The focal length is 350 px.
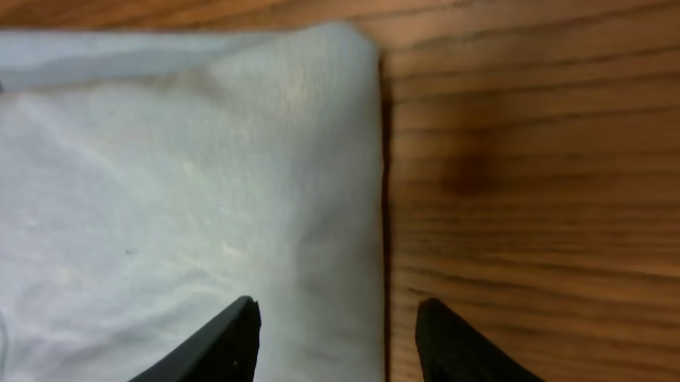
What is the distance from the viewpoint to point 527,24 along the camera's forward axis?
10.8cm

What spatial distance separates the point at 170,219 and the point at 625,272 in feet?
0.603

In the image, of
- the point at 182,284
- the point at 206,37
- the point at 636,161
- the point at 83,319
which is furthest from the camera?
the point at 83,319

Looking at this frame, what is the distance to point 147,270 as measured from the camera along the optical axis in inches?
6.72

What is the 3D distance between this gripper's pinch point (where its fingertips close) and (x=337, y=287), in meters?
0.055

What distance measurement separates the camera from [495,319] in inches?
5.38

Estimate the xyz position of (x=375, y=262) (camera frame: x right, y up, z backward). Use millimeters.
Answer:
(16, -30, -142)

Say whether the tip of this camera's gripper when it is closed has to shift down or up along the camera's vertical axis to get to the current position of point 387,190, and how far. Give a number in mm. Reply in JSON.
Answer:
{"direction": "up", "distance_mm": 34}

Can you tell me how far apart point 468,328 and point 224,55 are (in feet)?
0.407

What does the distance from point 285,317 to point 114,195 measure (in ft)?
0.329

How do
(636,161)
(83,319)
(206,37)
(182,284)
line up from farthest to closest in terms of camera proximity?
(83,319)
(182,284)
(206,37)
(636,161)

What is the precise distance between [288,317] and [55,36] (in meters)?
0.161

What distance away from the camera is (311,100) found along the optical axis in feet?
0.422

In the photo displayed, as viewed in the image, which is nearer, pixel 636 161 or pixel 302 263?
pixel 636 161

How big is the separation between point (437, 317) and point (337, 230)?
0.069 meters

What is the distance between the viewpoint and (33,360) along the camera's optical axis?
205 mm

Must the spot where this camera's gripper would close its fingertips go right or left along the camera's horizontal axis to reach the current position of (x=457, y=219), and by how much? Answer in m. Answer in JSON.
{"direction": "right", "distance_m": 0.046}

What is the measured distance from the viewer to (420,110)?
122mm

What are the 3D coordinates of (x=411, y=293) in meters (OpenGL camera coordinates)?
(0.031, -0.043, -0.142)

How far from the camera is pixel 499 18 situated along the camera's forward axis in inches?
4.30

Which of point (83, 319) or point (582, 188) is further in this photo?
point (83, 319)

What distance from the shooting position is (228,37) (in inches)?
5.17

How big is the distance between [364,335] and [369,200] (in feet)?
0.207

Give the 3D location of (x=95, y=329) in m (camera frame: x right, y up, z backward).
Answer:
(-0.136, -0.079, -0.192)

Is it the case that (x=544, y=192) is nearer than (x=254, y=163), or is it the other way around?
(x=544, y=192)

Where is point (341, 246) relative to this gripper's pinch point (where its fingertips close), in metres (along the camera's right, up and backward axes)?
(0.002, 0.011, -0.049)

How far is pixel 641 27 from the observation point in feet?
0.333
